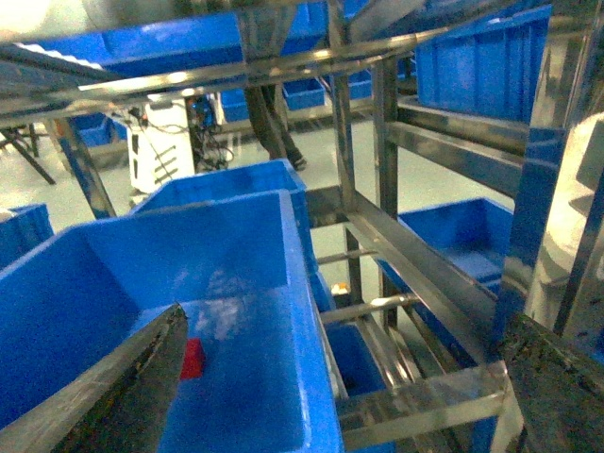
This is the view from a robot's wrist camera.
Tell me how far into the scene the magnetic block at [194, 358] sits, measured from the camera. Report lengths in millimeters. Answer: 468 millimeters
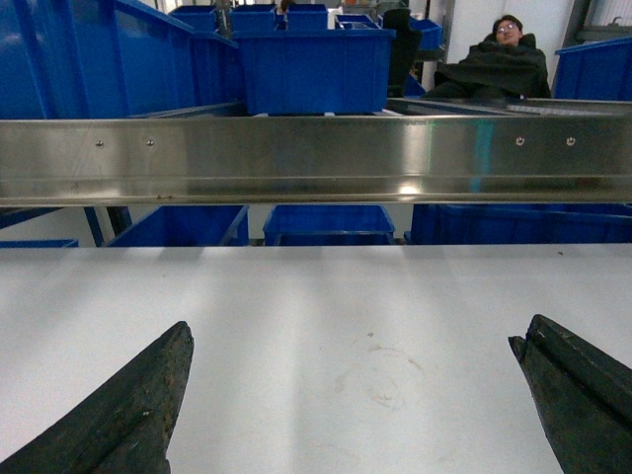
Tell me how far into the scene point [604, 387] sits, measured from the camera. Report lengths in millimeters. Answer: 76 millimeters
